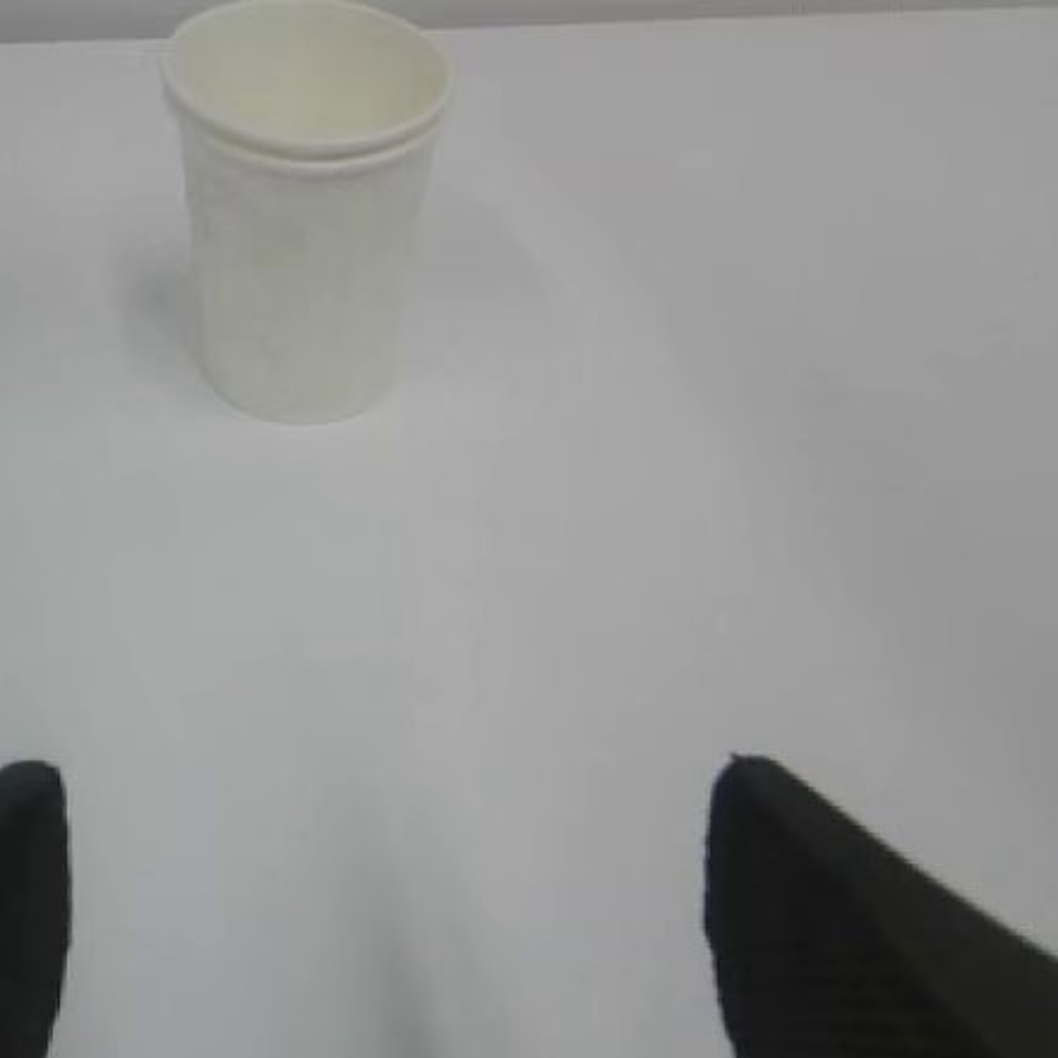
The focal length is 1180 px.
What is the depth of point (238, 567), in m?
0.276
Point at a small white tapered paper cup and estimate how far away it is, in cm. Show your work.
Location: (305, 202)
Edges: (188, 212), (418, 212)
Size in pixels = 418 - 188 = 230 px
True size ≈ 5.4 cm
Distance from the camera = focal length · true size / size in pixels = 1180 · 5.4 / 230 = 27.7 cm
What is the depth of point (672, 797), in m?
0.238
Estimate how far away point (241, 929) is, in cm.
21.2
